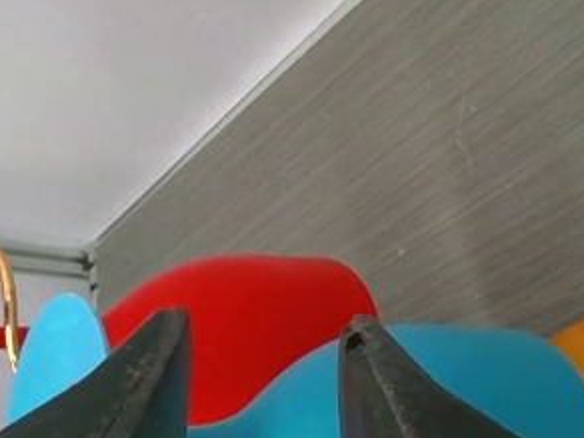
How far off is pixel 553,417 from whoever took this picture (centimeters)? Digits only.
26.3
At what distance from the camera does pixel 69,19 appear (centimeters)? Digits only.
69.0
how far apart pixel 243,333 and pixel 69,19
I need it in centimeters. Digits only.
44.6
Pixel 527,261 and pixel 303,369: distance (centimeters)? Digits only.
30.3
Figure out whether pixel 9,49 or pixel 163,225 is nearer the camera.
pixel 9,49
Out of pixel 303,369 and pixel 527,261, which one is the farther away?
pixel 527,261
